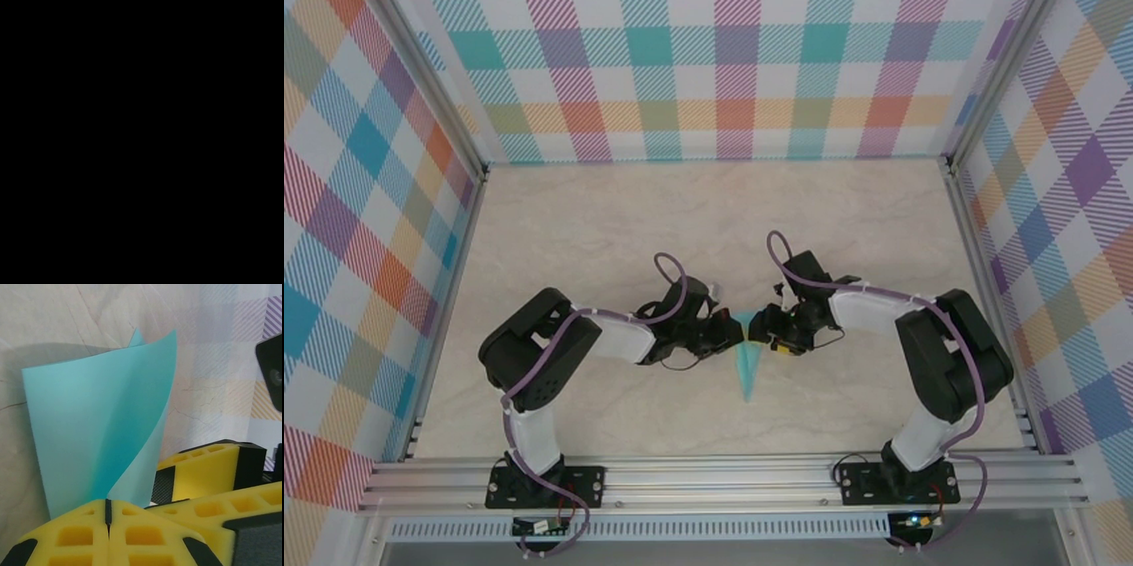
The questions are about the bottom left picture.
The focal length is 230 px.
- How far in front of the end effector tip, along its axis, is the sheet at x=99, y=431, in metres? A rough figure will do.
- 0.02 metres
